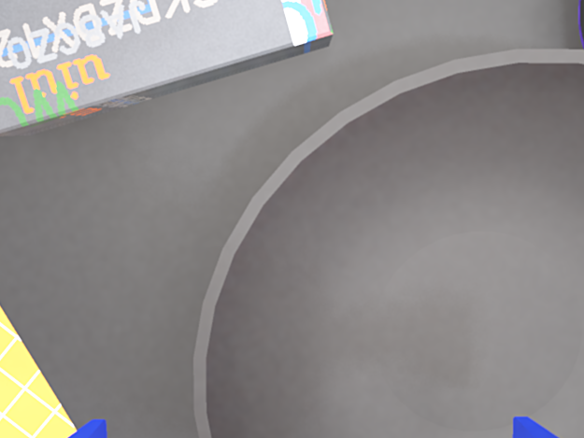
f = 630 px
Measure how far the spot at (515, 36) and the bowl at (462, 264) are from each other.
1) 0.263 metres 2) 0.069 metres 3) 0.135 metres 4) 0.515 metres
2
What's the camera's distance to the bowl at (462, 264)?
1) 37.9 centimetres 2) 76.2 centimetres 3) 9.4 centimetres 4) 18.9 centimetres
4
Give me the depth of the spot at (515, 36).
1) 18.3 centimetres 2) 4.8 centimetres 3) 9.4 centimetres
1
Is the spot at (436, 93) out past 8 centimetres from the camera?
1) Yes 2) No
1
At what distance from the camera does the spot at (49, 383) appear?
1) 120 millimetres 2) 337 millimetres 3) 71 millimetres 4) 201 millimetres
4
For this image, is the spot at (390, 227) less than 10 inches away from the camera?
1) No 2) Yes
2
